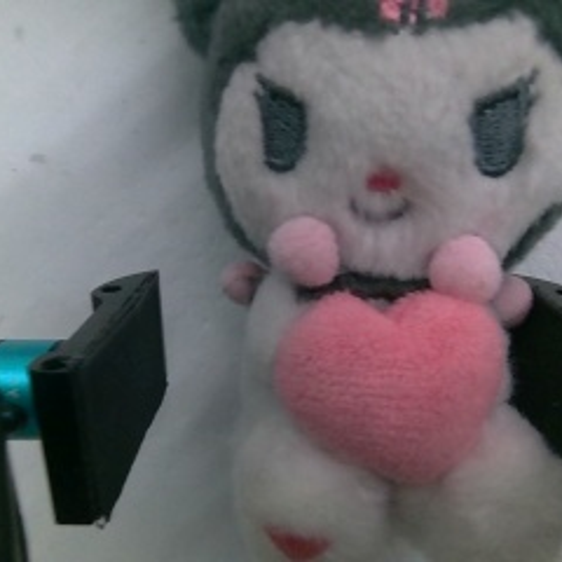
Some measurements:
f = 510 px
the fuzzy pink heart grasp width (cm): 2.4
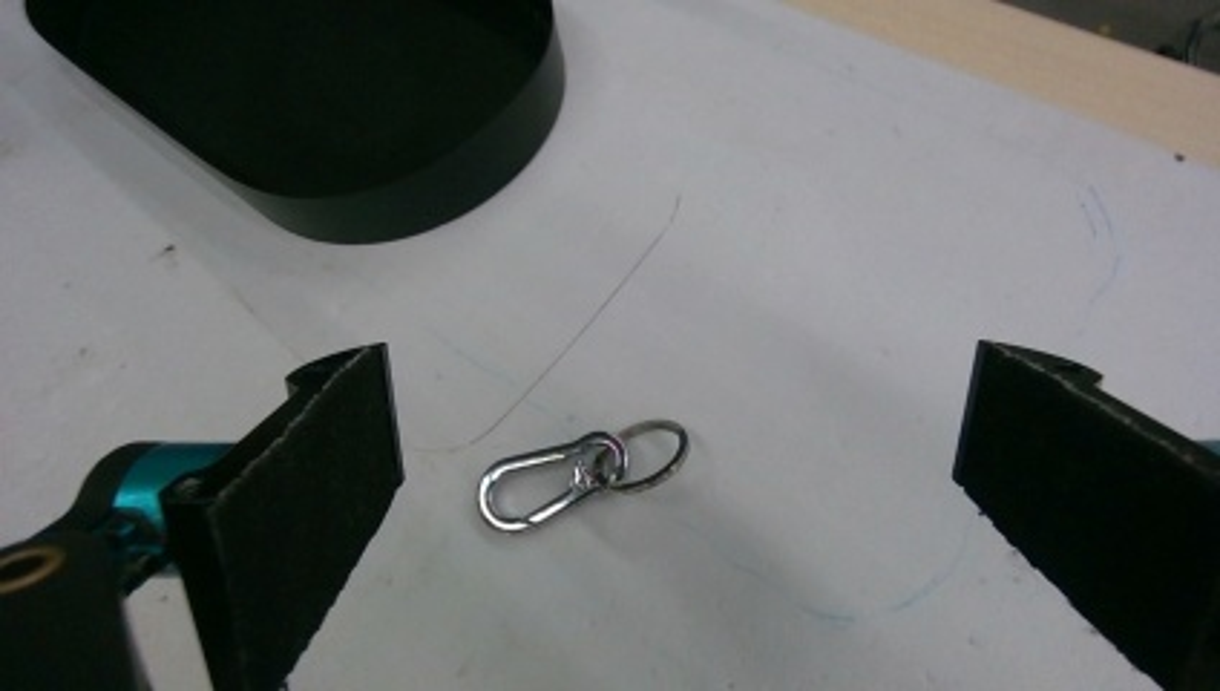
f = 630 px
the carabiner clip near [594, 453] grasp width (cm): 1.9
